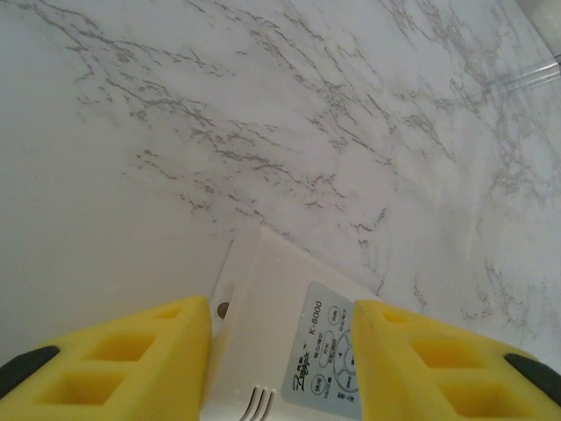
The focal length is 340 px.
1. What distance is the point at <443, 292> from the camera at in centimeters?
20.1
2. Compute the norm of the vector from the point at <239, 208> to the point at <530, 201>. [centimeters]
35.4
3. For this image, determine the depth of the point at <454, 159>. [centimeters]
23.9
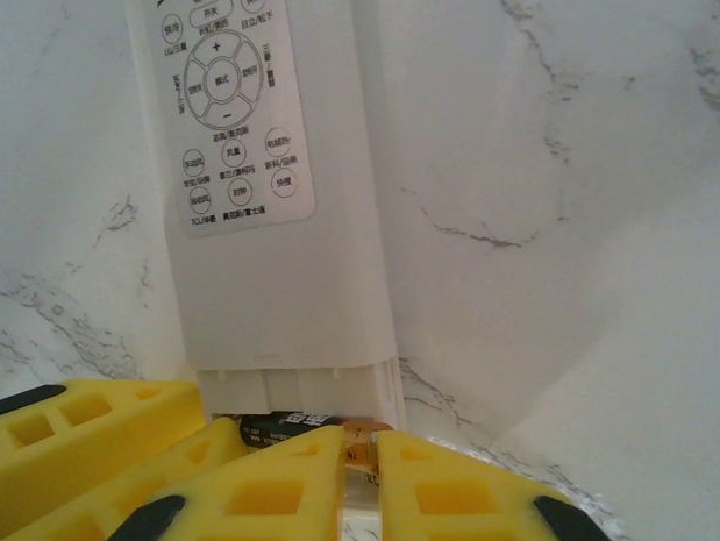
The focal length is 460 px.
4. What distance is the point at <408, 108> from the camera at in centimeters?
10.3
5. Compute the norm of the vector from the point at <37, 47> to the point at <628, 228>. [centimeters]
17.3
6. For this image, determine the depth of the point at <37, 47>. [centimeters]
14.1
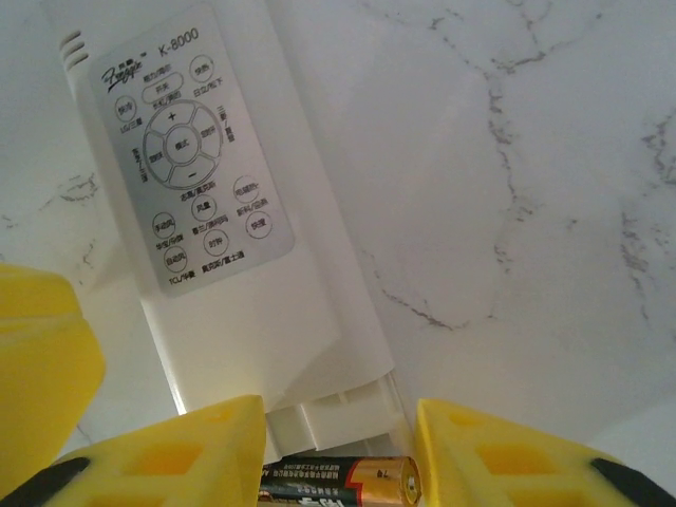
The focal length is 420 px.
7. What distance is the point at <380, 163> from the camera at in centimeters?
10.4
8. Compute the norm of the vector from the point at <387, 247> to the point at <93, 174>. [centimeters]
9.0
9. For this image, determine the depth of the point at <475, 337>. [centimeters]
10.0
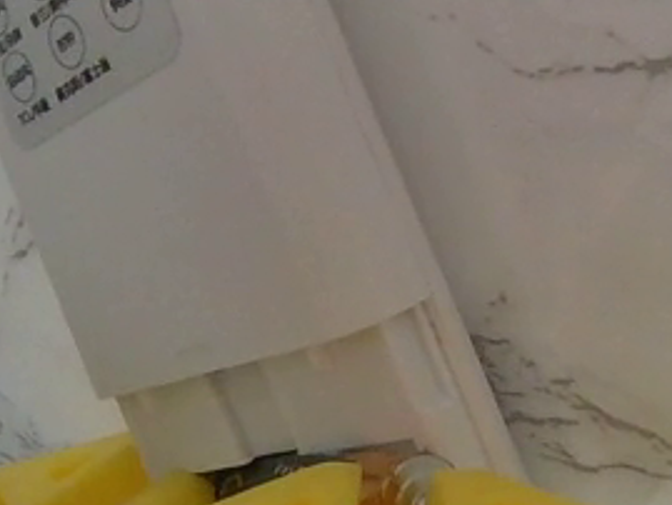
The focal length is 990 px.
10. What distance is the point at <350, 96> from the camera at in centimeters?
10.0
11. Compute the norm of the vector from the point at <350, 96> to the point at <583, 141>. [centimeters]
2.4
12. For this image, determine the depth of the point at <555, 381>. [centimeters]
10.5
